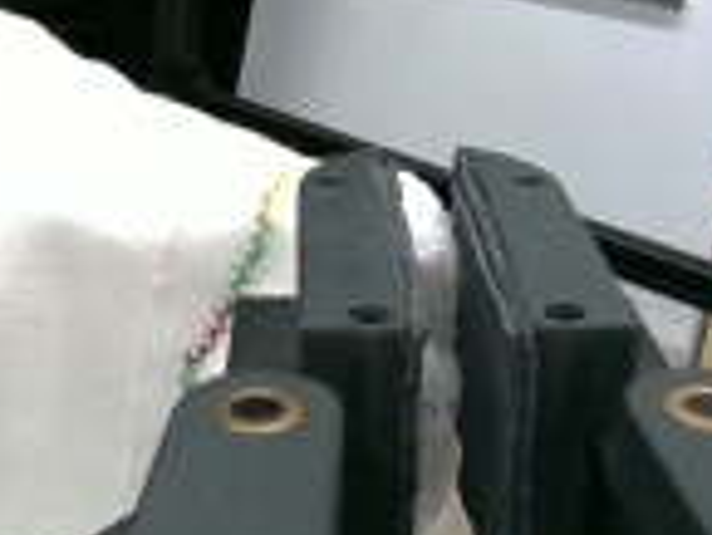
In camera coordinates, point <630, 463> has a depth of 2.9 in.
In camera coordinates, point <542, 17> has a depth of 53.5 in.
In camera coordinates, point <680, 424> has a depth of 2.8 in.
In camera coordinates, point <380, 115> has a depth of 61.0 in.
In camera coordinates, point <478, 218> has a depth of 4.1 in.
